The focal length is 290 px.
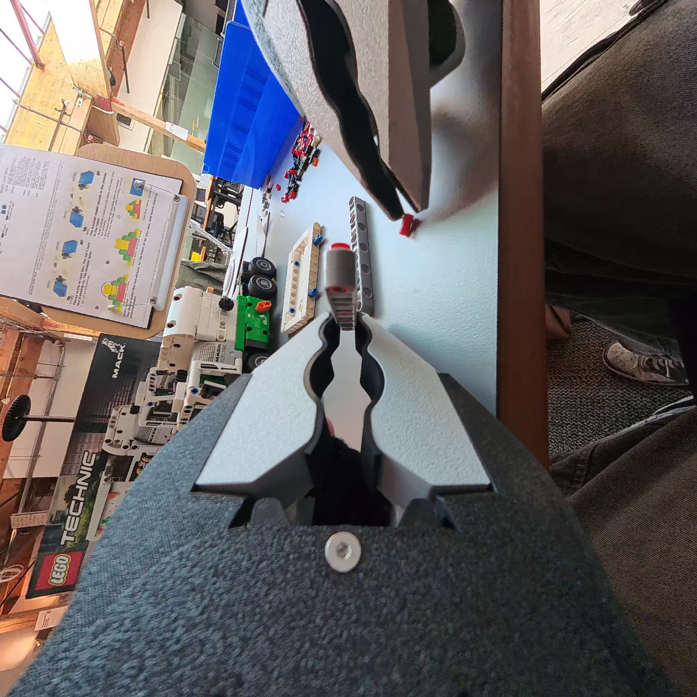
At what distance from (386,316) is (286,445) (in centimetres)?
9.5

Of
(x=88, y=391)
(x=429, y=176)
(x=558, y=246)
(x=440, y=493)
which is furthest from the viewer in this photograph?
(x=88, y=391)

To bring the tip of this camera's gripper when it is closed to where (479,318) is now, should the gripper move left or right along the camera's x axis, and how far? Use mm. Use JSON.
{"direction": "right", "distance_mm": 46}

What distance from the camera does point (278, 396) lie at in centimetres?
8.7

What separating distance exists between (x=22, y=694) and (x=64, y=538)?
536mm

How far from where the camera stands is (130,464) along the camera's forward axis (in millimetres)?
446

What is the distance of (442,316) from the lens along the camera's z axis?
11.8cm

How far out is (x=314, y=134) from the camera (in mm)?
298

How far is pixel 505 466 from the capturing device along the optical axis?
6.8 cm

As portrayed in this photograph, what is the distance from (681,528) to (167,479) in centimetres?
26.6

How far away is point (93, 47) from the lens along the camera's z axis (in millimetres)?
4600

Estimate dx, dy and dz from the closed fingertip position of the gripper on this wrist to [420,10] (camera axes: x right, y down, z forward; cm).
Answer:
(2.3, -9.4, -5.9)

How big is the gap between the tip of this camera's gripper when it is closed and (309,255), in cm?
11.5

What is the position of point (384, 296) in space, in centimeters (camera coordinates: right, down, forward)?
(1.9, -2.8, 15.5)

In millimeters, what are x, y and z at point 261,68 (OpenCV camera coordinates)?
(-103, -332, 346)

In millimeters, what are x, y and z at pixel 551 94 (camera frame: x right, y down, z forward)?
(201, -252, 290)

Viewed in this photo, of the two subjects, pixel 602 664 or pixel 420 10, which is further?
pixel 420 10

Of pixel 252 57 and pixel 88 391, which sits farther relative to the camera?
pixel 88 391

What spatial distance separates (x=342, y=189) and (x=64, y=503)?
541 mm

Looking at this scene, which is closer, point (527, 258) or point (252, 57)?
point (527, 258)

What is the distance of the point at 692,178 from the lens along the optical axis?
194mm

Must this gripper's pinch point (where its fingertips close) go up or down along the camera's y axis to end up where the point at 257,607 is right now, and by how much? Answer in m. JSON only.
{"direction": "down", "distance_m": 0.053}

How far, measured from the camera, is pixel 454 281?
0.12 m

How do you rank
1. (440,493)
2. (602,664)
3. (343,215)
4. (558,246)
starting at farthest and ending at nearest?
1. (558,246)
2. (343,215)
3. (440,493)
4. (602,664)

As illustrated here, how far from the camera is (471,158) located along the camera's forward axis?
12.0 centimetres

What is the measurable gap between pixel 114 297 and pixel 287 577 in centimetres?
66.3

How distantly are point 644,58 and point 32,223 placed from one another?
86.9 centimetres
